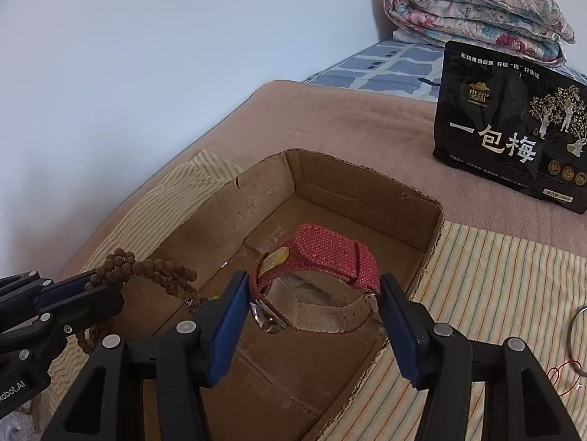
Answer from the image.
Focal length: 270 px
- Splitting the photo down the middle, which half would be wrong to throw away if the part of the black snack bag at pixel (515, 122) is needed, left or right?
- right
- If you were moving the black snack bag at pixel (515, 122) instead, would you move it left or right, as the camera sees it, to put it dead centre?
- left
